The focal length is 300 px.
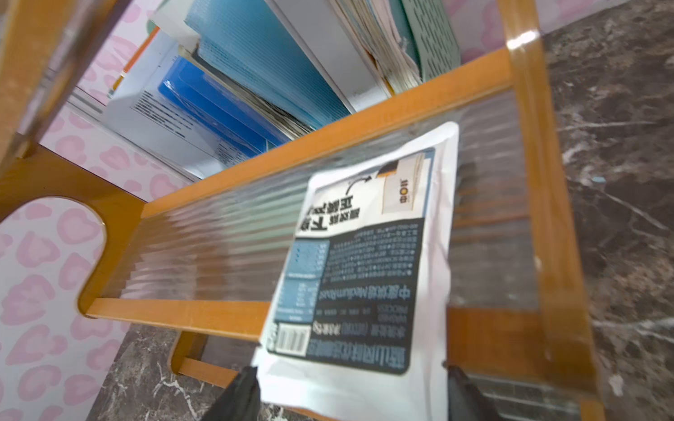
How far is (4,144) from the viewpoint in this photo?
12.7cm

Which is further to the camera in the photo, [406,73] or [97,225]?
[97,225]

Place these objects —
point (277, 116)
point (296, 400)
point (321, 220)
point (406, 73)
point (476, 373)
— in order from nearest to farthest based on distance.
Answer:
1. point (476, 373)
2. point (296, 400)
3. point (321, 220)
4. point (406, 73)
5. point (277, 116)

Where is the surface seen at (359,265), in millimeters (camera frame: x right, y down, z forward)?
(10, 23, 136)

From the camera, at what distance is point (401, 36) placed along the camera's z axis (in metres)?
0.271

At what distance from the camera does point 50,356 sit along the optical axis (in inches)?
24.20

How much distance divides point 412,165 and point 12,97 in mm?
149

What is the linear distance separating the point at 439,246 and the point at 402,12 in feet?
0.801

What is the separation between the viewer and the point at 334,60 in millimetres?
290

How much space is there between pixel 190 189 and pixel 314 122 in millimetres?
160

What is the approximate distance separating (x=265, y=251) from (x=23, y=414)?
2.362ft

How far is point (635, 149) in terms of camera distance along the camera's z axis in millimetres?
238

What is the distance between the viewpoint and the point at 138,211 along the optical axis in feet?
1.398

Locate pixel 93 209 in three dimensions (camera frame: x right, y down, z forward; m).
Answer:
(-0.307, -0.002, 0.393)

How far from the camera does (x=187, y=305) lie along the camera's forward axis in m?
0.235

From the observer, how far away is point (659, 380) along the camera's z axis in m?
0.175

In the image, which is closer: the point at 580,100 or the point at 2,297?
the point at 580,100

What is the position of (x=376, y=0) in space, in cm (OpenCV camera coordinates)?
(3.2, -15.6, 24.1)

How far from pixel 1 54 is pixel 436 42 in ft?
1.164

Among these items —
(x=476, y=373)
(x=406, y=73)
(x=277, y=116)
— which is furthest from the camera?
(x=277, y=116)

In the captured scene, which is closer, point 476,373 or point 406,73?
point 476,373

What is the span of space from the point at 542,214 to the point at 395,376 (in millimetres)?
70

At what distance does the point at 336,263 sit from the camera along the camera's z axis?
14.5 centimetres
